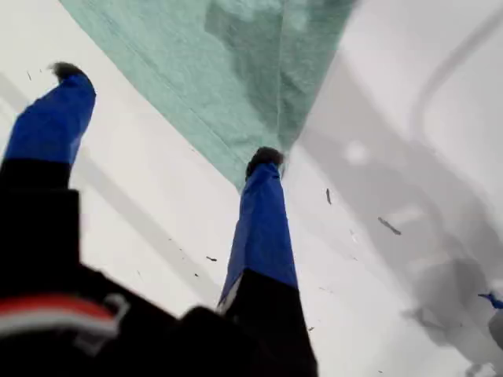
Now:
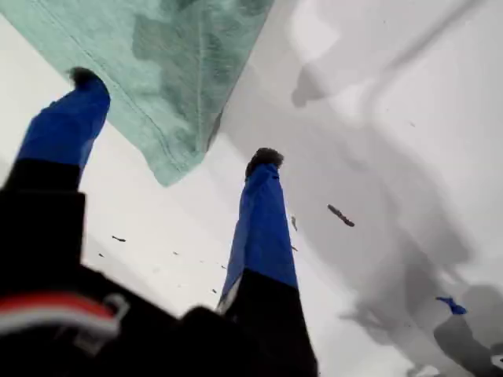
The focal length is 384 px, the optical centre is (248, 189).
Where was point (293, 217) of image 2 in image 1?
[351, 230]
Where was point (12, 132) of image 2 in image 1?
[136, 175]
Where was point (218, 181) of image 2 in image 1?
[292, 204]
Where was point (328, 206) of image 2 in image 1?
[379, 218]
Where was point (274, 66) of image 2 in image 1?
[336, 113]
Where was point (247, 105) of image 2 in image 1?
[316, 142]
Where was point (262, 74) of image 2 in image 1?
[328, 119]
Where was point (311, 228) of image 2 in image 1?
[368, 242]
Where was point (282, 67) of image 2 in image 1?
[342, 114]
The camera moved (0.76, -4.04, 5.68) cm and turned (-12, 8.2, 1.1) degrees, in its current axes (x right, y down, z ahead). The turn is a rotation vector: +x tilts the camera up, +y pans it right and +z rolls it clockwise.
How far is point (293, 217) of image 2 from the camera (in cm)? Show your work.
In image 1: (351, 230)
Lens distortion: small
Without the rotation = (351, 230) rotated by (12, -8.2, -1.1) degrees = (294, 148)
Disparity in y = 148 − 217 = -69 px
Pixels from centre = 148 − 189 = -41 px
Depth = (focal length × move down − pixels from centre × move ahead) ÷ disparity = (384 × (-4.04) − (-41) × 5.68) ÷ (-69) = (-1551.36 − (-232.88)) ÷ (-69) = -1318.48 ÷ (-69) = 19.1 cm
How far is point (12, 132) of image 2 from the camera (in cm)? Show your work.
In image 1: (136, 175)
Lens distortion: small
Without the rotation = (136, 175) rotated by (12, -8.2, -1.1) degrees = (67, 92)
Disparity in x = 67 − 12 = 55 px
Pixels from centre = 67 − 248 = -181 px
Depth = (focal length × move right − pixels from centre × move ahead) ÷ disparity = (384 × 0.76 − (-181) × 5.68) ÷ 55 = (291.84 − (-1028.08)) ÷ 55 = 1319.92 ÷ 55 = 24.0 cm
